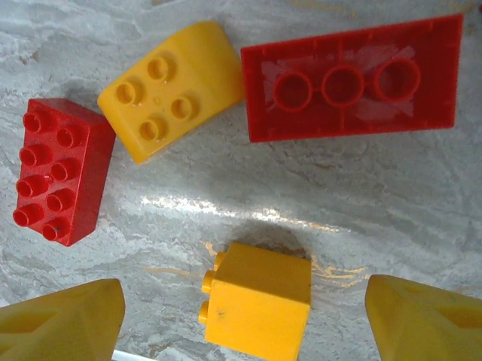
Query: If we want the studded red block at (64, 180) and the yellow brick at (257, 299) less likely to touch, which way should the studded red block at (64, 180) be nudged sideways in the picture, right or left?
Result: left
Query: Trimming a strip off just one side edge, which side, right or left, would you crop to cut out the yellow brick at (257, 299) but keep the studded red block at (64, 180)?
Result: right
